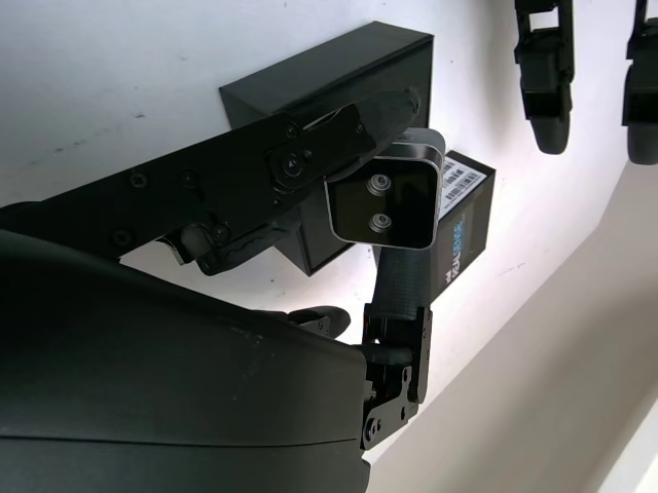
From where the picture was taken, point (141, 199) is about 7 cm away.
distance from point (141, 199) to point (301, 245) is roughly 11 cm
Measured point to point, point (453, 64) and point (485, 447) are 61 cm apart.
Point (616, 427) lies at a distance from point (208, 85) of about 77 cm.
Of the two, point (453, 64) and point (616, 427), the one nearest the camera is point (453, 64).
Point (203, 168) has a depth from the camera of 8 cm.
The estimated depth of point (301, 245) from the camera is 18 cm.
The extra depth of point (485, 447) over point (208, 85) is 48 cm.
